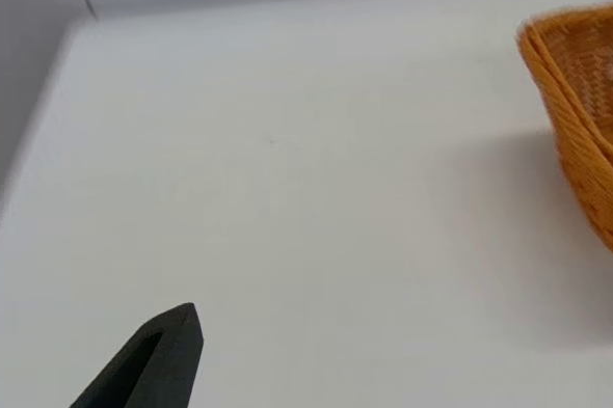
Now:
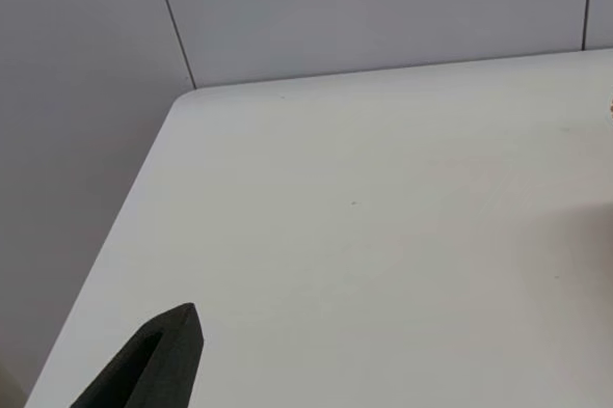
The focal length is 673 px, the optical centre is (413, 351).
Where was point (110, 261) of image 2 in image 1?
[19, 205]
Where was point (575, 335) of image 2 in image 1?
[488, 265]
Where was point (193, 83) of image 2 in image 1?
[88, 4]
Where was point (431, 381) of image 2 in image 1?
[354, 314]
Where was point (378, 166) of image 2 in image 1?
[292, 100]
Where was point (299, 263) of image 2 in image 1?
[218, 202]
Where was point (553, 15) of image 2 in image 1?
out of view
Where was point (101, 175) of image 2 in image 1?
out of view
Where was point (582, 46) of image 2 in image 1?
out of view
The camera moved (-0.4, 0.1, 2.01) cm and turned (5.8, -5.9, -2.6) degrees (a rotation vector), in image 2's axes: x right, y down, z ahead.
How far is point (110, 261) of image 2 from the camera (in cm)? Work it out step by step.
Same point in image 1: (19, 205)
Lens distortion: small
Corrected for the turn = (19, 205) rotated by (-5.8, 5.9, 2.6) degrees = (118, 266)
Disparity in x = 118 - 110 = 8 px, too small to triangulate
Estimated depth ≈ 48.1 cm
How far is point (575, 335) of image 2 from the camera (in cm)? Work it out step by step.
Same point in image 1: (488, 265)
Lens distortion: small
Corrected for the turn = (488, 265) rotated by (-5.8, 5.9, 2.6) degrees = (561, 338)
Disparity in x = 561 - 575 = -14 px
Pixels from centre = 561 - 413 = 148 px
Depth = (focal length × move right - pixels from centre × move ahead) / disparity = (673 × (-0.4) - 148 × 2.01) / (-14) = (-269.2 - 297.48) / (-14) = -566.68 / (-14) = 40.5 cm
